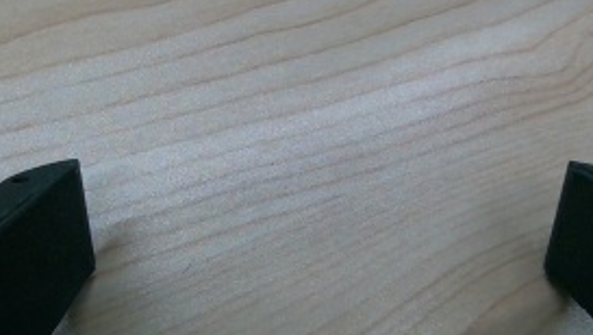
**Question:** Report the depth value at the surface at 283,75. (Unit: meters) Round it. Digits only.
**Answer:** 0.14

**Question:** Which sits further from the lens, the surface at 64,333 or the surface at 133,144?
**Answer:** surface at 133,144

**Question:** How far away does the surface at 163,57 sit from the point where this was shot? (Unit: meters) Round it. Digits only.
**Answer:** 0.14

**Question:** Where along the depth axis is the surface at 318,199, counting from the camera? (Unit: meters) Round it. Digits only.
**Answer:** 0.13

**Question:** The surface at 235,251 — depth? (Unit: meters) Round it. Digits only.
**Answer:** 0.12

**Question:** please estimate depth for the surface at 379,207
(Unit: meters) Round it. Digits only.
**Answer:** 0.13

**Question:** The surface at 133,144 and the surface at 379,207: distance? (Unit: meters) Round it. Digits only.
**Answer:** 0.07

